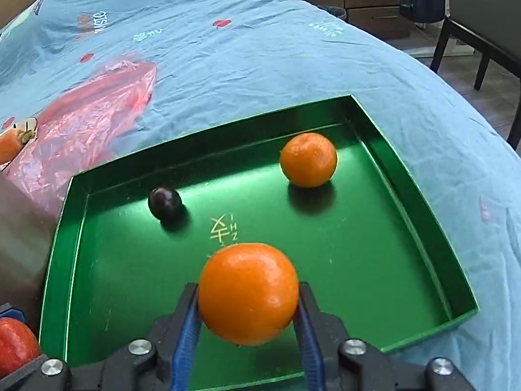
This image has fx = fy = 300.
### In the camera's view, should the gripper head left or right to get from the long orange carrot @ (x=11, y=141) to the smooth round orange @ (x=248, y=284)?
right

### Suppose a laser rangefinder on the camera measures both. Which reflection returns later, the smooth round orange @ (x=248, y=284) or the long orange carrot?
the long orange carrot

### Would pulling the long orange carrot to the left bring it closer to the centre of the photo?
no

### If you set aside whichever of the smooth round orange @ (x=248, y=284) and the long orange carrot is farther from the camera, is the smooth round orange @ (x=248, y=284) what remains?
yes

